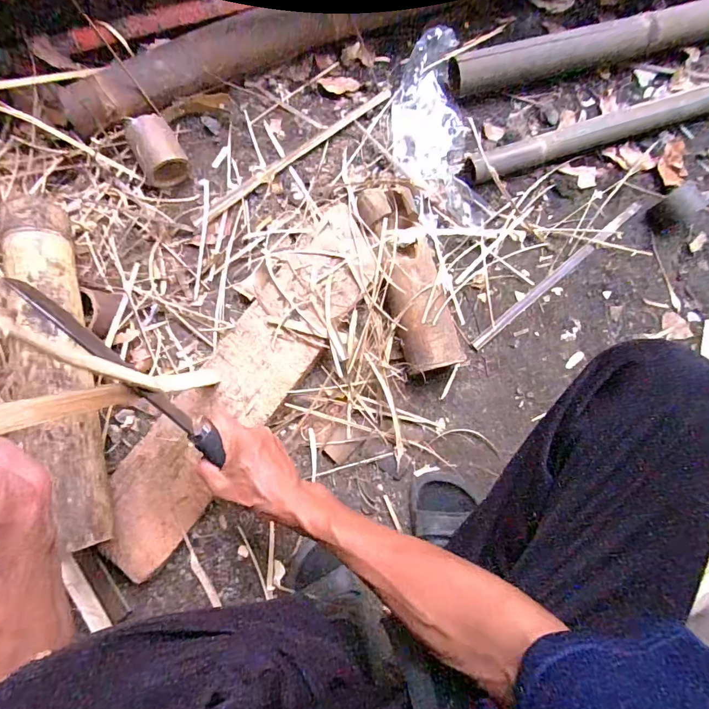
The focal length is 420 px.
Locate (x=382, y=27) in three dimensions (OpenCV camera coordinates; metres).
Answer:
(0.049, -0.555, 0.686)

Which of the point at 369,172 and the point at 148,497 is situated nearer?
the point at 148,497

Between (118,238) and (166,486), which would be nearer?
(166,486)

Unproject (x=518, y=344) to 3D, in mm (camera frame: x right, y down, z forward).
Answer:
(262, -16, 653)

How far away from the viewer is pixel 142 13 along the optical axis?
687 mm

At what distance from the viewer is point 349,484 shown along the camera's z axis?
0.637 metres

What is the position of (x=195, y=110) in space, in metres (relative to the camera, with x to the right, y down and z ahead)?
(-0.256, -0.398, 0.683)

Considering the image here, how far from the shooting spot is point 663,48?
2.216 feet

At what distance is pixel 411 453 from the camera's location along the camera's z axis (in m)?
0.634

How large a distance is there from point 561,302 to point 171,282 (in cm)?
61.8

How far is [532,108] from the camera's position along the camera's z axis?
0.705 m

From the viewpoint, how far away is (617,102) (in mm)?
704

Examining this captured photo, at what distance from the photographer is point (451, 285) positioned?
2.130 feet

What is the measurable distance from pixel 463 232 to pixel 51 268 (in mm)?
579

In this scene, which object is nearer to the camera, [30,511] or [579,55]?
[30,511]

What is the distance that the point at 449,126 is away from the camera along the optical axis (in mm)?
682

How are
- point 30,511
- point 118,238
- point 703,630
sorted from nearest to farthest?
point 30,511, point 703,630, point 118,238

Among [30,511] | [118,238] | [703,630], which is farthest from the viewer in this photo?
[118,238]

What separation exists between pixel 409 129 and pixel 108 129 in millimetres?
469

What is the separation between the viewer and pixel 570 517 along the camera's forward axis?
0.352 meters

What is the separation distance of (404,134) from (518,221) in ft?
0.783

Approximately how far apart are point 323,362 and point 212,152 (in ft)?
1.314

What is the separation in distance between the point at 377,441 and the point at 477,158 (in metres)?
0.474
